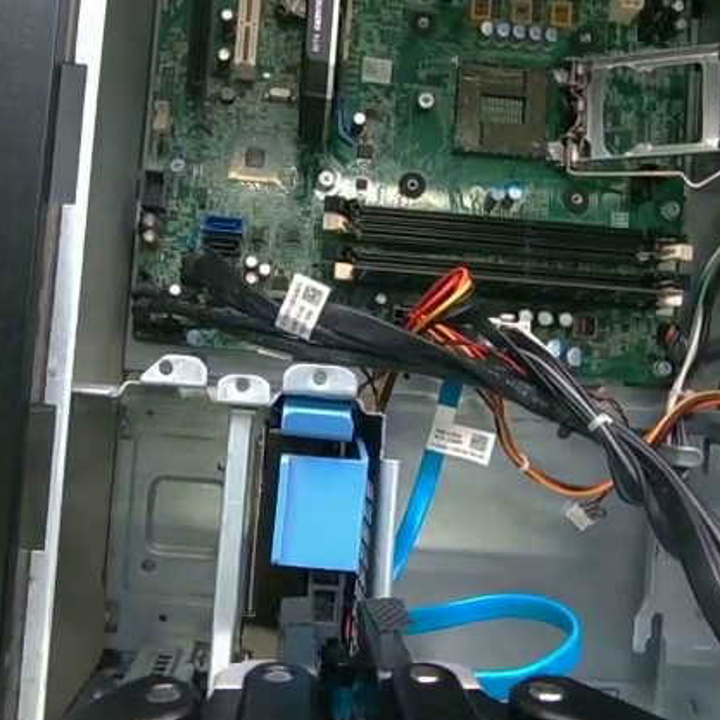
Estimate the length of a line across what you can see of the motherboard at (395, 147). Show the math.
Actual span ≈ 23.7 cm
Endpoints: (147, 132), (677, 165)
Apparent span = sqrt((677 - 147)^2 + (165 - 132)^2) = 531 px
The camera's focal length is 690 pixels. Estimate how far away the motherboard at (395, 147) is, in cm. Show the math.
Distance = focal length * actual span / apparent span = 690 * 23.7 / 531 = 30.8 cm
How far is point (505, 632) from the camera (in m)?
0.316
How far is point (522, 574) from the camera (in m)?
0.320
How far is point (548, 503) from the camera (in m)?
0.320
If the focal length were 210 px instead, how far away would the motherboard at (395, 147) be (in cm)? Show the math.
Distance = focal length * actual span / apparent span = 210 * 23.7 / 531 = 9.4 cm
